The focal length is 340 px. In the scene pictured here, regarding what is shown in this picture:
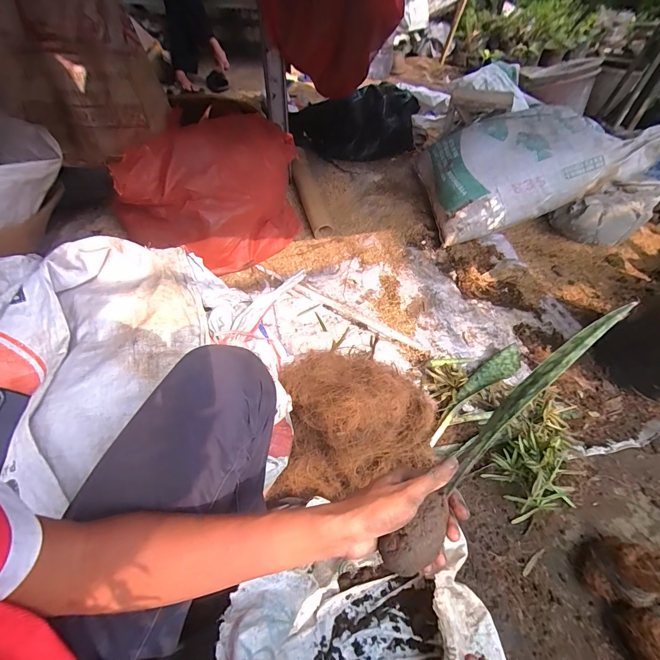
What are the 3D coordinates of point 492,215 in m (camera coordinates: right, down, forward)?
(0.544, -0.385, 1.138)

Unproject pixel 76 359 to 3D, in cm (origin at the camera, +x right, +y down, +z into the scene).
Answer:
(-44.0, 5.2, 58.9)

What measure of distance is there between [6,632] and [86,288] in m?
0.562

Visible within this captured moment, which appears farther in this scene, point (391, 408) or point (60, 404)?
point (391, 408)

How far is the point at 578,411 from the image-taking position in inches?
32.27

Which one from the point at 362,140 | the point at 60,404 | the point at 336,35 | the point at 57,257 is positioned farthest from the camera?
the point at 362,140

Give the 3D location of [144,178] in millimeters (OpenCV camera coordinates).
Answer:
(-473, -385, 864)

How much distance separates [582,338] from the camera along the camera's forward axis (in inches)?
14.07

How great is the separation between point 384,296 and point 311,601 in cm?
76.2

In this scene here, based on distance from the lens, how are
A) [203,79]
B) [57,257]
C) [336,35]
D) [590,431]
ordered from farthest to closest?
[203,79] > [336,35] > [590,431] > [57,257]

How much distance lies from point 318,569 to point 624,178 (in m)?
1.472

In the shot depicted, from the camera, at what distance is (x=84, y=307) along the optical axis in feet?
2.104

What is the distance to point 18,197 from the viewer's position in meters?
0.686

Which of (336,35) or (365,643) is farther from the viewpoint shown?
(336,35)

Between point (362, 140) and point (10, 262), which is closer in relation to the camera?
point (10, 262)

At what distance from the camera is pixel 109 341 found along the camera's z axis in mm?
604

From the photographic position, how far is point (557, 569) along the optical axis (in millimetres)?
616

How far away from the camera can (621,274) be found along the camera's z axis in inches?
44.94

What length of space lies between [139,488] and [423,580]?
527 millimetres

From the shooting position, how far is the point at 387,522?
313 mm

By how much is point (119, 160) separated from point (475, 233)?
3.597 ft

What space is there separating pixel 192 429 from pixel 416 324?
75.6 cm

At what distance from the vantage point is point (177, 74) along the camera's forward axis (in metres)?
1.626
